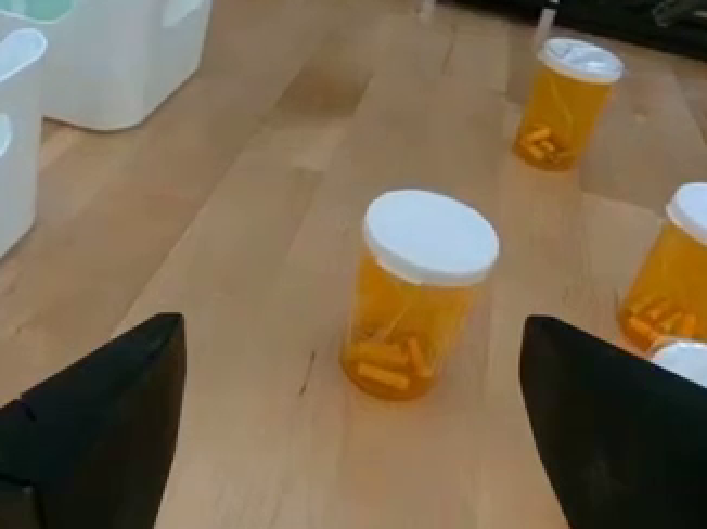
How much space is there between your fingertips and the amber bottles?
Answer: 12.7 centimetres
